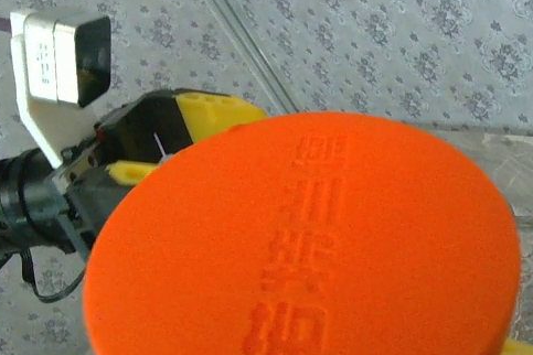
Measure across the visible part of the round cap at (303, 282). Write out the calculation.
Real size ≈ 5.1 cm
Edge pixels: (85, 282), (518, 282)
Size in pixels = 518 − 85 = 433 px
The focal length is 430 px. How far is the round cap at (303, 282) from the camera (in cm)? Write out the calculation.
Depth = focal length × real size / size in pixels = 430 × 5.1 / 433 = 5.1 cm
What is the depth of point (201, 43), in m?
0.784
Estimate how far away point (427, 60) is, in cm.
57.8
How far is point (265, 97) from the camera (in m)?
0.885
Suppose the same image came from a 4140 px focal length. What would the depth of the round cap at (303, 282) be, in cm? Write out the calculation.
Depth = focal length × real size / size in pixels = 4140 × 5.1 / 433 = 48.8 cm
